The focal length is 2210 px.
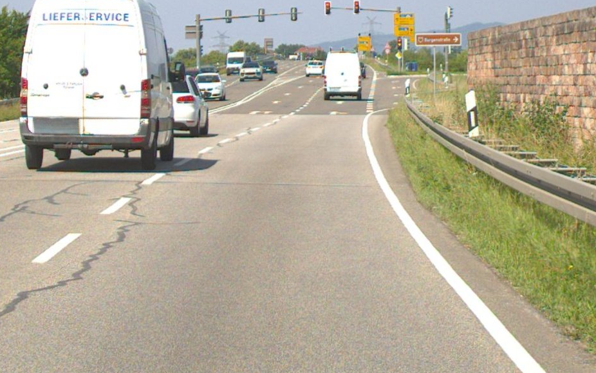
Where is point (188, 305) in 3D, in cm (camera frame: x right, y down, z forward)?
(-72, 77, 1453)

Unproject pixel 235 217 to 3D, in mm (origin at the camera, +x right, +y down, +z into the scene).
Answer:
(-658, 323, 23171)

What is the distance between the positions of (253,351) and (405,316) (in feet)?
6.23

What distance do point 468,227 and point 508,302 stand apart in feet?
23.3

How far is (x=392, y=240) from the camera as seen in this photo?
20.3 metres

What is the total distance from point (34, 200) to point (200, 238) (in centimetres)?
569

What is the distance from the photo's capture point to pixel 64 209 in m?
24.0

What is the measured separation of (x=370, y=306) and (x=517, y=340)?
6.15ft

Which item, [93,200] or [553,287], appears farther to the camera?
[93,200]

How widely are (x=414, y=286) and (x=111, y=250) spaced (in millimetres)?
3649

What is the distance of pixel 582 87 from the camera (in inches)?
1308

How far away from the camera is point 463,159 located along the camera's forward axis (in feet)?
100

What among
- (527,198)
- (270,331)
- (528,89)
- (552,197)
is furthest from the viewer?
(528,89)

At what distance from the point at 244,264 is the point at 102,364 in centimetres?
611

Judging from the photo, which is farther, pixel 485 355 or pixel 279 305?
pixel 279 305

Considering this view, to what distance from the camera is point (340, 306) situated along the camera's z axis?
575 inches

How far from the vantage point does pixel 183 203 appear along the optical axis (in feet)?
83.2

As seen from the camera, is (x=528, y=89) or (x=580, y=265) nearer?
(x=580, y=265)

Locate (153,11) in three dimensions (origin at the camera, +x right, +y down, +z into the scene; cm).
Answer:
(-208, -250, 3162)

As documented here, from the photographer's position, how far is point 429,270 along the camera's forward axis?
17.4 metres

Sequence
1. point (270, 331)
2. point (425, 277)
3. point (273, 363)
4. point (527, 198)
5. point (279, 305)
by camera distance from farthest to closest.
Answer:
point (527, 198) > point (425, 277) > point (279, 305) > point (270, 331) > point (273, 363)

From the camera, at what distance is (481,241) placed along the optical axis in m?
20.1

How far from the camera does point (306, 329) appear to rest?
13.2 metres
